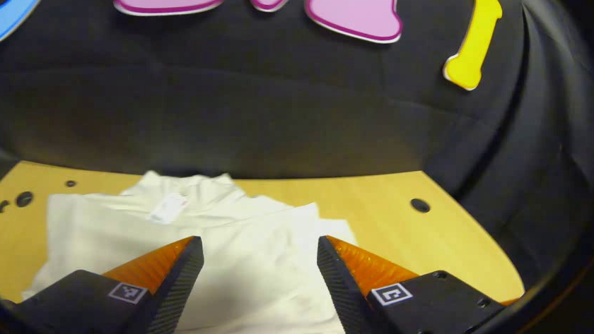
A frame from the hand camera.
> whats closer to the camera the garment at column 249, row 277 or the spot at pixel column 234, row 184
The garment at column 249, row 277
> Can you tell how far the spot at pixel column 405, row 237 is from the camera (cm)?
36.2 cm
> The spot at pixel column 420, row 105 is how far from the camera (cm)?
35.3 cm
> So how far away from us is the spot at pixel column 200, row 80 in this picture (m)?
0.239 m
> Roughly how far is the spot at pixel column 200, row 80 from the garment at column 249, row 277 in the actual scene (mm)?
279 mm
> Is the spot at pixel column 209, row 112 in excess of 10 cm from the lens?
Yes
